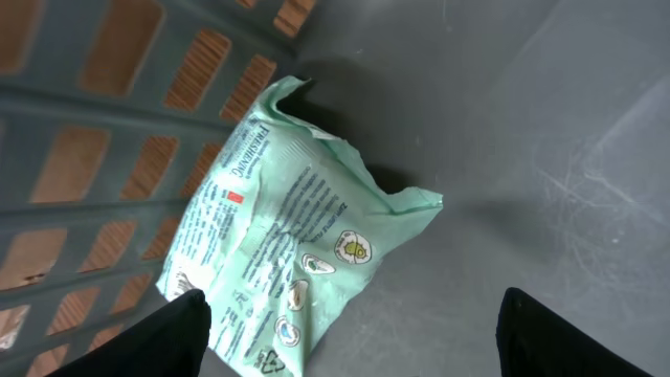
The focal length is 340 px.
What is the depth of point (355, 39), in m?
0.131
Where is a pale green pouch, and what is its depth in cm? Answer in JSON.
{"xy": [291, 228], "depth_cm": 11.5}
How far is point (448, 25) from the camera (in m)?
0.120
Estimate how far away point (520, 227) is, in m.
0.119
